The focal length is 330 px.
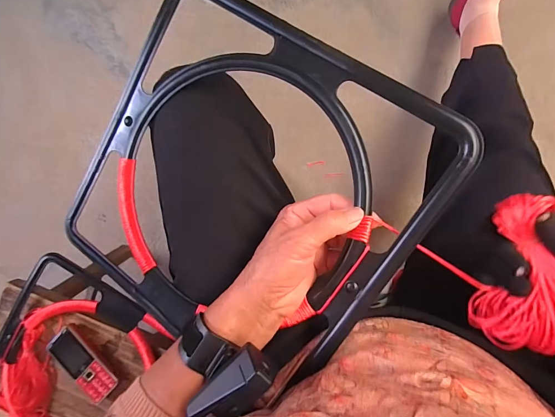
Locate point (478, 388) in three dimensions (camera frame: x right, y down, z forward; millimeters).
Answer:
(148, 132, 247)

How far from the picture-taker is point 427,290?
16.31 inches

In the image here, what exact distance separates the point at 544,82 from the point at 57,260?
108.2cm

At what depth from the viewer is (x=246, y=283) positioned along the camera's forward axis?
0.920 feet

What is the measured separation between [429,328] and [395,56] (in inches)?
27.53

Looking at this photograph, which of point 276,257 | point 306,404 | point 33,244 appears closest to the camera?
point 306,404

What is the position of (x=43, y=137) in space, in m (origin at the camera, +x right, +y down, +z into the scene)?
(-0.708, -0.214, 0.973)

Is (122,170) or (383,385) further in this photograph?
(122,170)

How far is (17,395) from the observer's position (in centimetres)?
56.2

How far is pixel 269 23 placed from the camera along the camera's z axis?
0.294 meters

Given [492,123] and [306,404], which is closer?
[306,404]

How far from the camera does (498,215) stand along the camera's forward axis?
0.290m

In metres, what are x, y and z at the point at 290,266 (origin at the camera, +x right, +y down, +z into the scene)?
(0.010, 0.047, 0.269)

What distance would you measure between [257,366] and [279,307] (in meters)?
0.057

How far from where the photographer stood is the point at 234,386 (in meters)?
0.245

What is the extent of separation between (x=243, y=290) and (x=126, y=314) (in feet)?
1.166

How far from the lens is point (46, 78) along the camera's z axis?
91.4 centimetres

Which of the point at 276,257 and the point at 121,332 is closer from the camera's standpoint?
the point at 276,257

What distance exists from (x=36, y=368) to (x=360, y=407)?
602 millimetres

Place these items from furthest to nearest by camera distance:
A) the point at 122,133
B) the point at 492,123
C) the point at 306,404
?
the point at 492,123
the point at 122,133
the point at 306,404

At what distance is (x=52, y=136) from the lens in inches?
38.63

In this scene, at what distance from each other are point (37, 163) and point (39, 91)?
223 millimetres

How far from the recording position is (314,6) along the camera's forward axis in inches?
31.58
